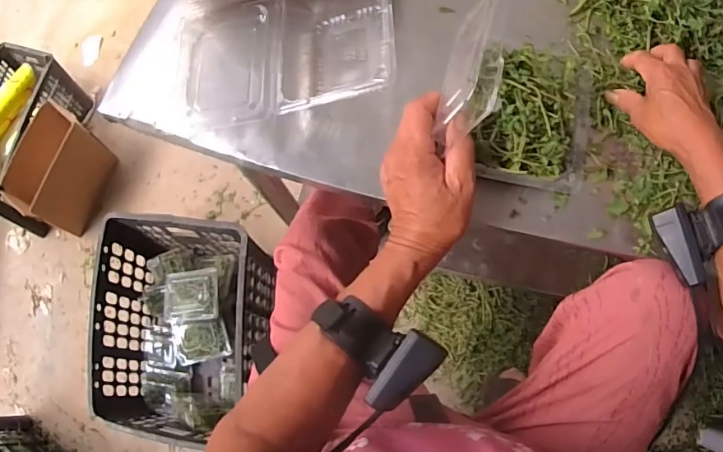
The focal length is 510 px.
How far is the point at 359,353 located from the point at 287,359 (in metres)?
0.054

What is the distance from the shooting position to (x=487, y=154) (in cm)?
39.9

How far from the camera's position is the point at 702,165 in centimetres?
32.6

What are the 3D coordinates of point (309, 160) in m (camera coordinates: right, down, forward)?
(-0.047, -0.056, 0.451)

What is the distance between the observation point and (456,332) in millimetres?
1154

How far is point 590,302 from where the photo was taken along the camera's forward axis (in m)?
0.426

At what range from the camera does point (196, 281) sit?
109.9 centimetres

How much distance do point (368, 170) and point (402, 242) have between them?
0.294ft

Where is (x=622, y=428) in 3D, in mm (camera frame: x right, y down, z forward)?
(212, 188, 377)

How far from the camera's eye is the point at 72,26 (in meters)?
1.585

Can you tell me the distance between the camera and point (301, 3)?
487 mm

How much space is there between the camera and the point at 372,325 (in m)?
0.375

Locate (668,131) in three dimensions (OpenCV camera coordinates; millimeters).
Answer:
(245, -73, 348)

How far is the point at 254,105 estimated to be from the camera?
0.455 meters
